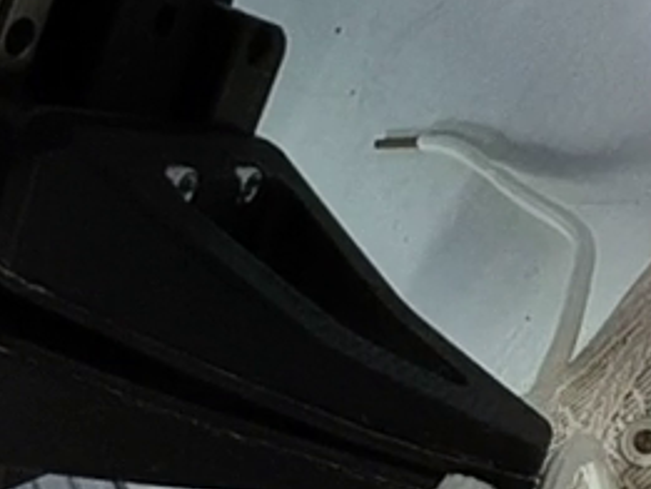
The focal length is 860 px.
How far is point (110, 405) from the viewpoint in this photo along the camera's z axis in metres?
0.111

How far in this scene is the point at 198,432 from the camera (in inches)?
4.39

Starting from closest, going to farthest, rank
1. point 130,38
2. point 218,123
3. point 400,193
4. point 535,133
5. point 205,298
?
point 205,298, point 130,38, point 218,123, point 535,133, point 400,193

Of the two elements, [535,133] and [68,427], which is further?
[535,133]

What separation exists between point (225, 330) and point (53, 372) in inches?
0.96

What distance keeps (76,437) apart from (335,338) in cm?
3.8

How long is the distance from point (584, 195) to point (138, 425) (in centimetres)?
15.3

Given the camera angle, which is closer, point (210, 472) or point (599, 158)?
point (210, 472)

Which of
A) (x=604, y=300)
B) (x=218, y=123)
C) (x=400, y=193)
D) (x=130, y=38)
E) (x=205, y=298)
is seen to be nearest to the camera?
(x=205, y=298)

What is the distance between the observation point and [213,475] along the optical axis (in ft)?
0.371

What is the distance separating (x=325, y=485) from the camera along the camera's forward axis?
113mm

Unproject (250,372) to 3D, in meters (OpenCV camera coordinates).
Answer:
(-0.010, 0.016, 0.110)

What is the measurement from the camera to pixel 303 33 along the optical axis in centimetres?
32.0

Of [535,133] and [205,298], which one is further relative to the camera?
[535,133]

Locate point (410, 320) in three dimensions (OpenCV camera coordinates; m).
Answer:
(0.013, 0.012, 0.135)

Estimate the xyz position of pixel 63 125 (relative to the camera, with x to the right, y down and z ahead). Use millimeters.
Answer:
(-34, -15, 108)

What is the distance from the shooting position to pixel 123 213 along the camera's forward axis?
107 millimetres

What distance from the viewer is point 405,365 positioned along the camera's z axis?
11.6cm

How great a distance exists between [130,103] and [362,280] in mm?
48

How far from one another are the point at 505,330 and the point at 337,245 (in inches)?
4.27

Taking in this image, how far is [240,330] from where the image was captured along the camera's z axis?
10.9cm

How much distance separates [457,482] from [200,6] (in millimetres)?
89

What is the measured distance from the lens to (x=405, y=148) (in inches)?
10.79
